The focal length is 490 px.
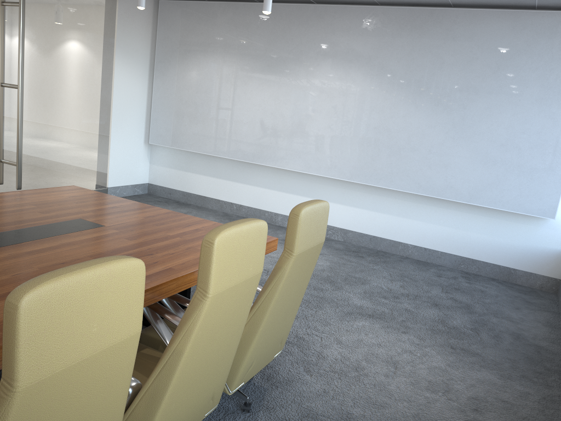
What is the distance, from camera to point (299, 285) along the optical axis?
2.94 metres

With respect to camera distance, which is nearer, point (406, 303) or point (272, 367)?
point (272, 367)

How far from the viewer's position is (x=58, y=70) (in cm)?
708

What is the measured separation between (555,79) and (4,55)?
695 centimetres

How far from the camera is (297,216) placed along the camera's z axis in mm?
2557

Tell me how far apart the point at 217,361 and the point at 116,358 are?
86 cm

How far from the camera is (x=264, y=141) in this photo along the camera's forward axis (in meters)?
7.79

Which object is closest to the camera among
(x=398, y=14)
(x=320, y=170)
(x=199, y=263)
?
(x=199, y=263)

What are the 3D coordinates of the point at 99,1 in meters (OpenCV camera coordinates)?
(-2.78, -3.21, 7.46)

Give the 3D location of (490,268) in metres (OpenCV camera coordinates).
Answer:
(2.89, 0.80, 6.69)

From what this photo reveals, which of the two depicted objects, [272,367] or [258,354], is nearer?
[258,354]

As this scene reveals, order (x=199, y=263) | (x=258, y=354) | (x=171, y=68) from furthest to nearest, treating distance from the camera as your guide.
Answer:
(x=171, y=68) → (x=258, y=354) → (x=199, y=263)

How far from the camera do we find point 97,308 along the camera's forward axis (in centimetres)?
136

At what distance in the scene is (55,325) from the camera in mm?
1238

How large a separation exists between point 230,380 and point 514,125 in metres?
5.12

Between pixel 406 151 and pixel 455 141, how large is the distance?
2.15ft

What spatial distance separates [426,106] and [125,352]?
19.5 ft

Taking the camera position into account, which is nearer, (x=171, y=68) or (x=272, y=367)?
(x=272, y=367)

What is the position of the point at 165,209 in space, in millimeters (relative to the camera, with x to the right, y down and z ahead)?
(-1022, -7, 4306)

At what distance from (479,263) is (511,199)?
40.2 inches

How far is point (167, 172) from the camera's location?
902cm

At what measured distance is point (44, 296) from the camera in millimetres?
1196

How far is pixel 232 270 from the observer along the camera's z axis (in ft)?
6.58
